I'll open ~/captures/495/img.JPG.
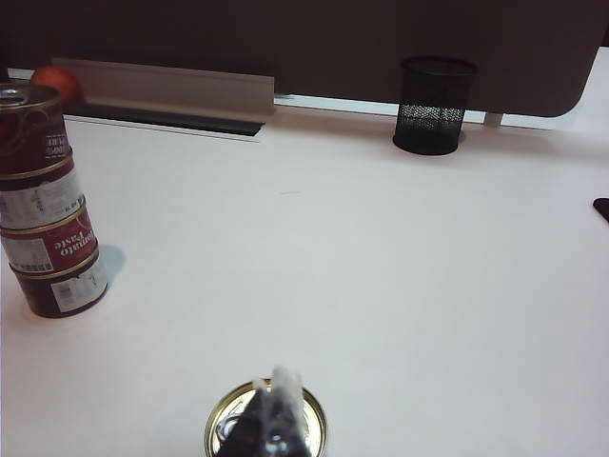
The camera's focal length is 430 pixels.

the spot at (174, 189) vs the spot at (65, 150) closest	The spot at (65, 150).
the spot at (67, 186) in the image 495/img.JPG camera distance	264 mm.
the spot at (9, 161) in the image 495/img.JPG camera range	236 mm.
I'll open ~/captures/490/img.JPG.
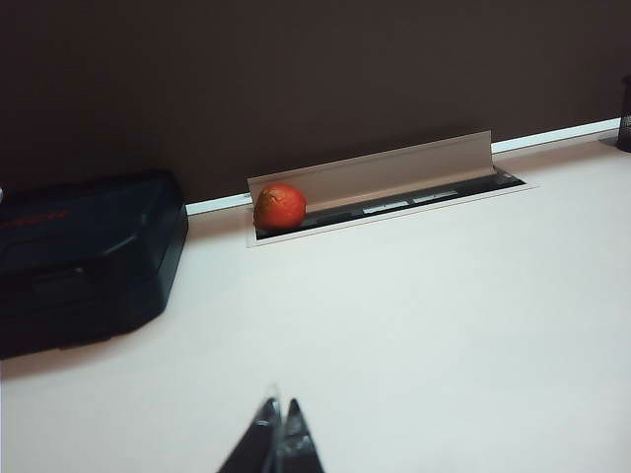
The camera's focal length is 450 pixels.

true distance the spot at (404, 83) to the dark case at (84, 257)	472 mm.
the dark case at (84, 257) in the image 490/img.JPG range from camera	396 mm.
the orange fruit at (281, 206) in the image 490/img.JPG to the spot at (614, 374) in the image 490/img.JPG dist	396 mm.
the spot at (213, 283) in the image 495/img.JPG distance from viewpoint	331 mm.
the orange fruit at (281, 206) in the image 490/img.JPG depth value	580 mm.
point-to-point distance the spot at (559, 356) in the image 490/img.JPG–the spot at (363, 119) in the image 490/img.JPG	432 mm.
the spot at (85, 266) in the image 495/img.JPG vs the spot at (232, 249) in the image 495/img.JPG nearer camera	The spot at (85, 266) in the image 495/img.JPG.
